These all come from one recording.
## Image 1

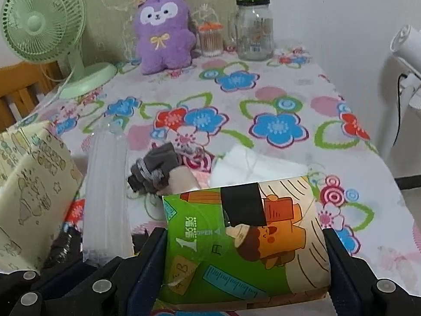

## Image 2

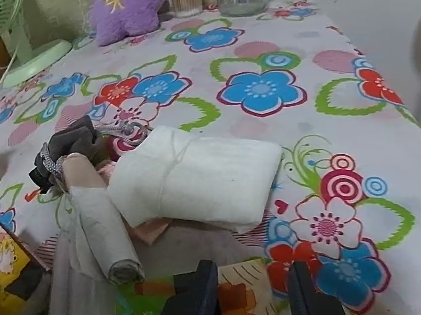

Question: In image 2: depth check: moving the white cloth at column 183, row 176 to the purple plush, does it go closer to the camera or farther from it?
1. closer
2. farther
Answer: 2

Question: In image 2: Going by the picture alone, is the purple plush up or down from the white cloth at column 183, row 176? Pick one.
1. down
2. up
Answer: 2

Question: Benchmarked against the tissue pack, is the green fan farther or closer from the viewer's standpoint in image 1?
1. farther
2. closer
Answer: 1

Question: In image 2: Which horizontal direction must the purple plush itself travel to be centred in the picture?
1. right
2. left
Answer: 1

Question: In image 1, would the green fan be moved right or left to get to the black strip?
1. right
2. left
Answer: 1

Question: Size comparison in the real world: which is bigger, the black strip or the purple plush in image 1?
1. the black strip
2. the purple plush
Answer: 2

